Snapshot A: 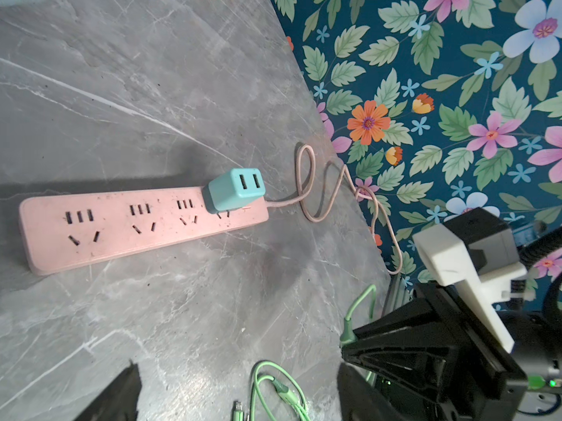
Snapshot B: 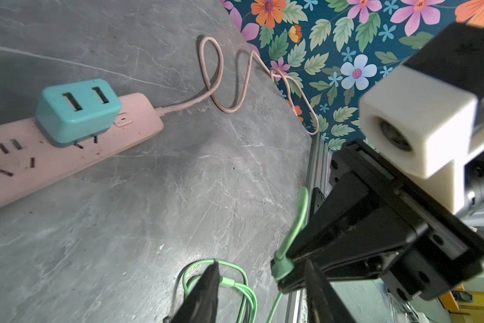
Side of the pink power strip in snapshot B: left.
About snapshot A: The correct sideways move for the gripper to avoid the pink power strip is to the right.
